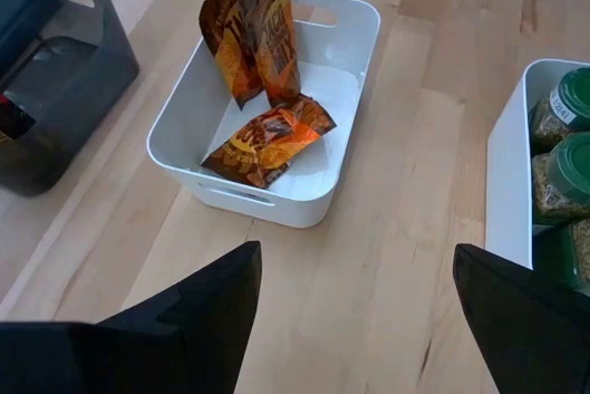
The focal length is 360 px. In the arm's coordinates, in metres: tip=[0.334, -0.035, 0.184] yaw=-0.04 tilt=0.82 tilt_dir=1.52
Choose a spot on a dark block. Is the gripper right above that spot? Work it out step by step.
Dark block: pixel (35, 94)
Where the gripper would land: (327, 333)
Offset right in the image ~ -0.301 m
Offset up in the image ~ 0.229 m
Image right, in the arm's axes = (cos(yaw), sin(yaw)) = (cos(-0.04), sin(-0.04)) = (0.999, -0.040)
Image up, in the arm's axes = (-sin(yaw), cos(yaw)) = (0.040, 0.999)
Move = offset right * image right + offset up * image up = -0.301 * (0.999, -0.040) + 0.229 * (0.040, 0.999) = (-0.292, 0.241) m
New position = tip + move = (0.334, -0.035) + (-0.292, 0.241) = (0.042, 0.206) m
Length of the move = sqrt((-0.292)**2 + 0.241**2) = 0.379 m
Lined up (within 0.02 m)? 0.379 >= 0.02, so no
